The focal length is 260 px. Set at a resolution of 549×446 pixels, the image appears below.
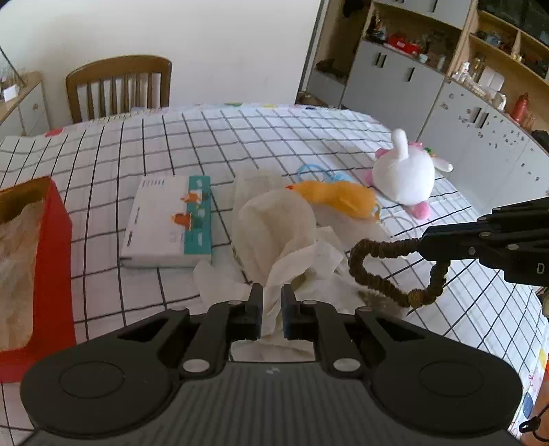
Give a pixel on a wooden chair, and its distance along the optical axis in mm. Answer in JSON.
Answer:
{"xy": [121, 67], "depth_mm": 697}

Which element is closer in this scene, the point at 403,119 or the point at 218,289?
the point at 218,289

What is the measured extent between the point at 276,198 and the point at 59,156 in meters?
0.358

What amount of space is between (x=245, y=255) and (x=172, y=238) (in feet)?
0.222

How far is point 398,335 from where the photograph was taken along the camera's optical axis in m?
0.078

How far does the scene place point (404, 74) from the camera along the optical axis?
5.573 ft

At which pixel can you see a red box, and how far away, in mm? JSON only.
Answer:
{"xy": [51, 261], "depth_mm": 151}

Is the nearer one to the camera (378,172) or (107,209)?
(107,209)

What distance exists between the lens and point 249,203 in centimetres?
22.5

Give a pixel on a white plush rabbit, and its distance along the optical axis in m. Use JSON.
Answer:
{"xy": [403, 173], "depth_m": 0.317}

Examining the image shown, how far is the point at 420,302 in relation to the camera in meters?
0.160

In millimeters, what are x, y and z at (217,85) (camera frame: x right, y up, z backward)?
(-257, 674, -1055)

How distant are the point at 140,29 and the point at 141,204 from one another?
96.6 cm

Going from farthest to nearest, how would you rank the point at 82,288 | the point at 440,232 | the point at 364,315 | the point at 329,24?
the point at 329,24
the point at 82,288
the point at 440,232
the point at 364,315

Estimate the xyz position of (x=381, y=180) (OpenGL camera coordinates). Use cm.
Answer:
(15.9, 6.9, -34.4)

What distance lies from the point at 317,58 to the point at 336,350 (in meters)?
3.277

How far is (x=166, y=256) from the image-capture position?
207 mm

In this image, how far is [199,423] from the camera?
1.58 inches

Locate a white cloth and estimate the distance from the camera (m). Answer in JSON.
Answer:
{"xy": [275, 233], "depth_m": 0.228}

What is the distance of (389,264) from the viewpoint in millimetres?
273

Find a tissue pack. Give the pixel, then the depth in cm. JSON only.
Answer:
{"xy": [172, 223], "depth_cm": 22.7}

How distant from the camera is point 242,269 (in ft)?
0.768

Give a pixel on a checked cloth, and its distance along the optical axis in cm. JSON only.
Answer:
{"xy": [172, 144], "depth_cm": 35.5}
